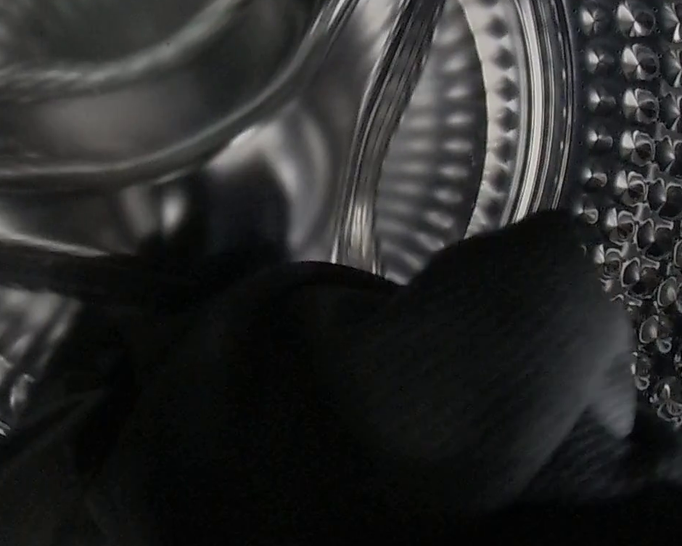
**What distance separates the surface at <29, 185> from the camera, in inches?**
4.6 inches.

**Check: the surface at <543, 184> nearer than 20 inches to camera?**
Yep

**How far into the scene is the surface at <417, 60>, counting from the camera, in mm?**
The depth is 173 millimetres.

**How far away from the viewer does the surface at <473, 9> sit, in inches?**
Looks like 8.5 inches.

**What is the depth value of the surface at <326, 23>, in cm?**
I'd say 13.6 centimetres.

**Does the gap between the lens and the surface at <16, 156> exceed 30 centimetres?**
Nope

